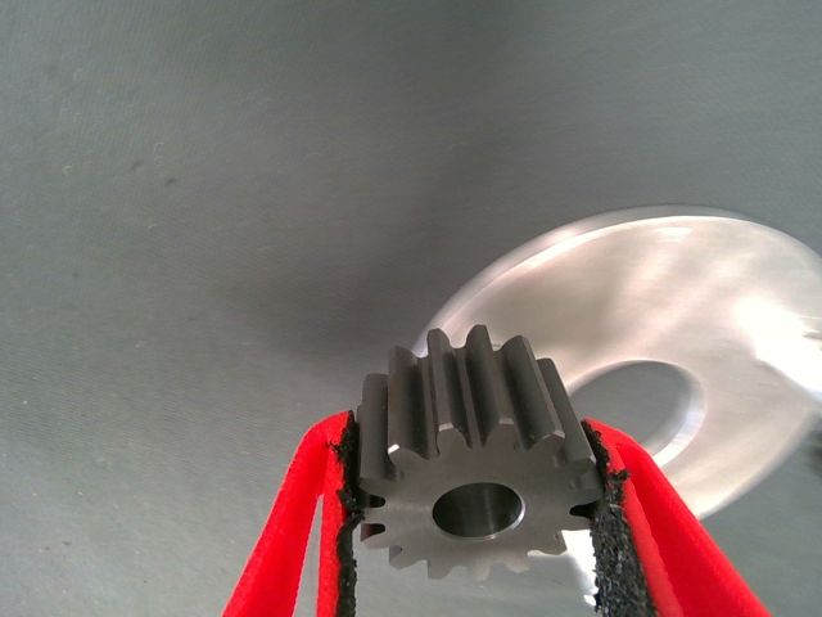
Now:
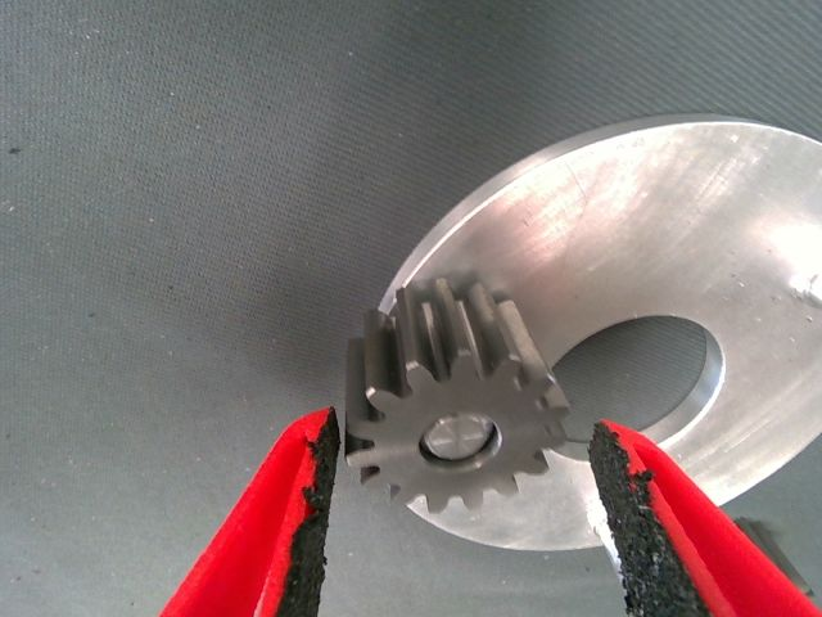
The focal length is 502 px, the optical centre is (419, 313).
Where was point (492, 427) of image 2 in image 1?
moved
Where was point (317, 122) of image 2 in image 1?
[407, 187]
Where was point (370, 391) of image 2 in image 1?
moved
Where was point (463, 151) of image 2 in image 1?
[515, 221]
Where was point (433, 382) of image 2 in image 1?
moved
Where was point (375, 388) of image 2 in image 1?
moved
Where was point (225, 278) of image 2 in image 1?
[304, 300]
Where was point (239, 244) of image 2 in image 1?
[322, 274]
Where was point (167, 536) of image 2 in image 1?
[196, 520]
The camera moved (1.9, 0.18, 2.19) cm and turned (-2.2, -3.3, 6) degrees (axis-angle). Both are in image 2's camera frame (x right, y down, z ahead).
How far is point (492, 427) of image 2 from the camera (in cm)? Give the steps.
Match in image 1: it moved, so can't triangulate
Estimated depth ≈ 9.1 cm
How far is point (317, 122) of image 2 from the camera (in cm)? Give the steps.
Match in image 1: (407, 187)
Lens distortion: small
With the camera's turn undone = (407, 187) rotated by (2.2, 3.3, -6) degrees = (422, 167)
Shift in x = 422 − 317 = 105 px
Pixels from centre = 422 − 419 = 3 px
Depth = (focal length × move right − pixels from centre × move ahead) ÷ shift = (502 × 1.9 − 3 × 2.19) ÷ 105 = (953.8 − 6.57) ÷ 105 = 947.23 ÷ 105 = 9.0 cm
